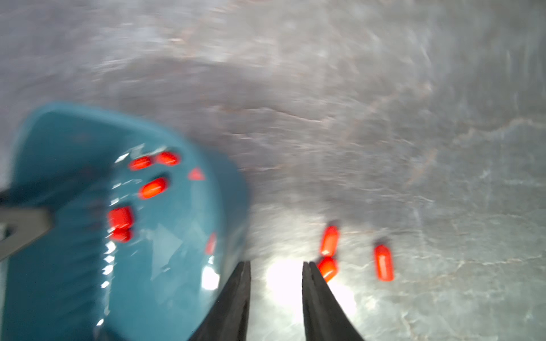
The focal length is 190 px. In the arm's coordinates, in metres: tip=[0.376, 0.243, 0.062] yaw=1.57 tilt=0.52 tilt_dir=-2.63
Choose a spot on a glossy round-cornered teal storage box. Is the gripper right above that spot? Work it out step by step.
Glossy round-cornered teal storage box: at (91, 287)
Where the gripper would land: (292, 238)
Error right in the picture ≈ -0.195 m
Error up in the picture ≈ -0.062 m
Picture right, in the arm's axes = (cos(yaw), sin(yaw)) = (cos(1.57), sin(1.57)) = (0.001, 1.000)
Picture up, in the arm's axes = (-sin(yaw), cos(yaw)) = (-1.000, 0.001)
Move = error right × picture right + error up × picture up = -0.195 × (0.001, 1.000) + (-0.062) × (-1.000, 0.001) = (0.062, -0.195) m
Goal = tip + move = (0.376, 0.243) + (0.062, -0.195) = (0.438, 0.048) m
Distance to move = √(0.062² + (-0.195)²) = 0.205 m
Lined up (within 0.02 m)? 0.205 ≥ 0.02, so no
